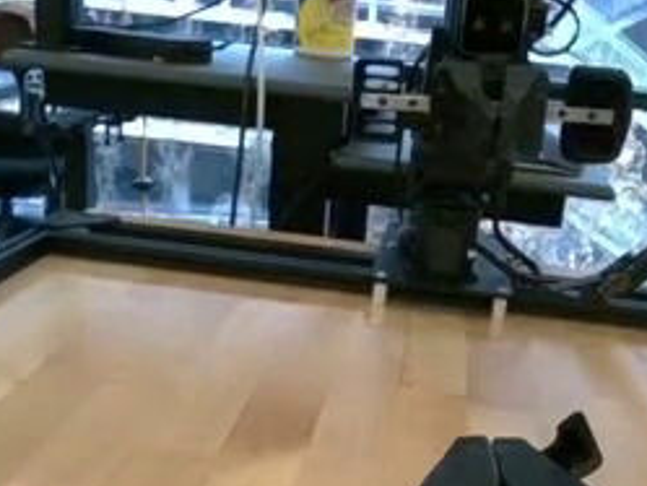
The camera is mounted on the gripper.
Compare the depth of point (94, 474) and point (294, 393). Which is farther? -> Of point (94, 474) and point (294, 393), the more distant from the viewpoint is point (294, 393).
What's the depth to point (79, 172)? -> The distance between the lens and point (79, 172) is 223.0 cm.
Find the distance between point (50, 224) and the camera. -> Seen from the camera, point (50, 224) lies at a depth of 82.0 cm.
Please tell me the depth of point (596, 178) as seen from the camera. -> Point (596, 178) lies at roughly 103.5 cm from the camera.
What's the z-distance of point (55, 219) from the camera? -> The camera sees point (55, 219) at a depth of 84.3 cm.
